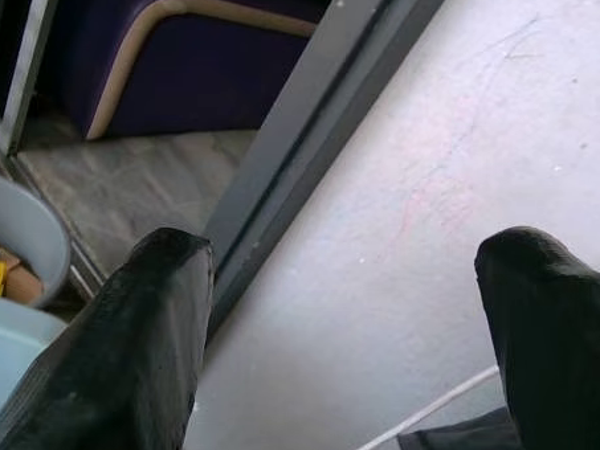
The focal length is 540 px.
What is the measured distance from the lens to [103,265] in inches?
47.42

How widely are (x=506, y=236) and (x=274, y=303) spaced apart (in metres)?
0.659

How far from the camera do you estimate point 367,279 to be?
65.6 centimetres

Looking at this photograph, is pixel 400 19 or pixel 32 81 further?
pixel 32 81

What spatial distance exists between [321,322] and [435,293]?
16.9 cm

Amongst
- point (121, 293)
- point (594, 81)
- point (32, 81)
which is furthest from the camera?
point (32, 81)

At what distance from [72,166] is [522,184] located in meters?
1.162

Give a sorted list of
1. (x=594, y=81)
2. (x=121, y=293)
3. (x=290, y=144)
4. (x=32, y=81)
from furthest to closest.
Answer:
1. (x=32, y=81)
2. (x=290, y=144)
3. (x=594, y=81)
4. (x=121, y=293)

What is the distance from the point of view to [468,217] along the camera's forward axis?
56.7cm

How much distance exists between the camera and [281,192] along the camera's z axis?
2.111ft

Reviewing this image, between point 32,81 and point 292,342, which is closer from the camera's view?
point 292,342

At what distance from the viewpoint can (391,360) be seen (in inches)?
25.91

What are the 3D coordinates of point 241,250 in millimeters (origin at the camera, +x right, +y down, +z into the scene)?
(-76, 33, 697)

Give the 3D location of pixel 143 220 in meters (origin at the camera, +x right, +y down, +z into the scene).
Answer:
(-0.396, -0.012, 1.354)

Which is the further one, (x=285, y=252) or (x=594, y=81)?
(x=285, y=252)

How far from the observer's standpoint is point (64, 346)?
67 mm

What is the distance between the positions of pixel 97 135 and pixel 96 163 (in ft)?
0.240

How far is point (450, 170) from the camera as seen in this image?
1.863 ft

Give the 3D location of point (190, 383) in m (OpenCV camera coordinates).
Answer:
(-0.018, 0.026, 0.089)

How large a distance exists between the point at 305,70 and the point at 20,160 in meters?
0.989

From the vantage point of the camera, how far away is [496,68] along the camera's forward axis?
0.520 m

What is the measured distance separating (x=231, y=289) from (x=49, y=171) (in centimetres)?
81.4

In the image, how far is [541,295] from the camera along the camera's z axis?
79mm
